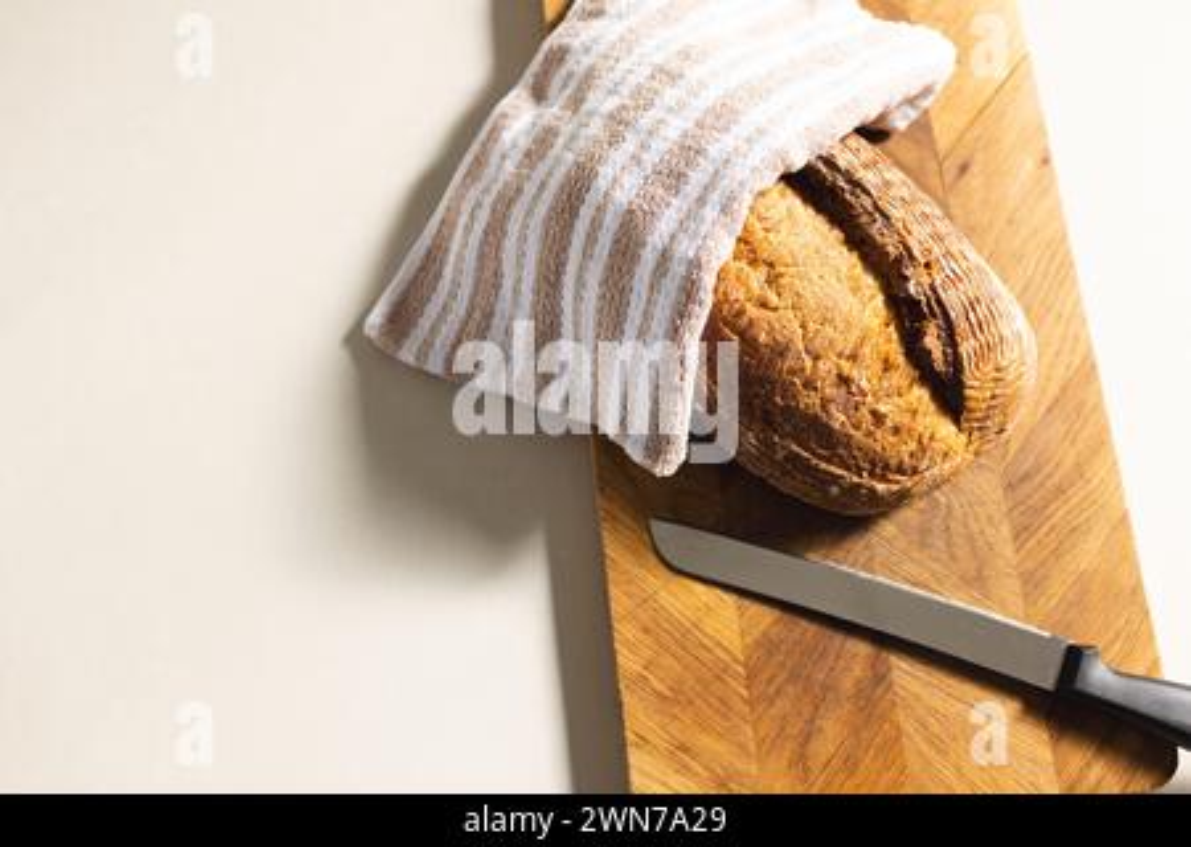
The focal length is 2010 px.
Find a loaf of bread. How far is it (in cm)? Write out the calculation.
Location: (866, 337)
Edge pixels: (821, 157), (906, 501)
Apparent size = √((906 - 821)² + (501 - 157)²) = 354 px
Physical size ≈ 15.0 cm
Depth = focal length × physical size / apparent size = 2010 × 15.0 / 354 = 85.2 cm
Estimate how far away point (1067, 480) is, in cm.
91.3
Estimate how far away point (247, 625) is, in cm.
92.9
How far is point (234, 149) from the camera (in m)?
1.015
